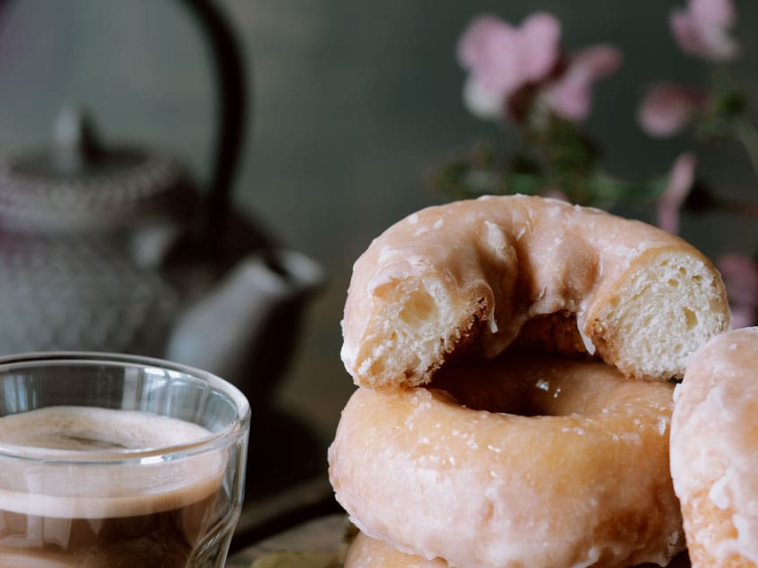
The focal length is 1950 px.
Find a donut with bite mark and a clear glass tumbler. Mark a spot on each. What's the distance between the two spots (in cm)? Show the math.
Donut with bite mark: pixel (522, 286), depth ~ 46.6 cm
Clear glass tumbler: pixel (82, 525), depth ~ 44.5 cm
Difference across the image ~ 11.5 cm
Depth difference = 46.6 - 44.5 = 2.1 cm
Distance = sqrt(difference across the image**2 + depth difference**2) = sqrt(11.5**2 + 2.1**2) = 11.7 cm
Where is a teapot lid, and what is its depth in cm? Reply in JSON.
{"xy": [73, 180], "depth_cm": 72.4}
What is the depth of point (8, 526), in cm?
44.8
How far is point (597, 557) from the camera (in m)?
0.434
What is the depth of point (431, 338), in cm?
44.3
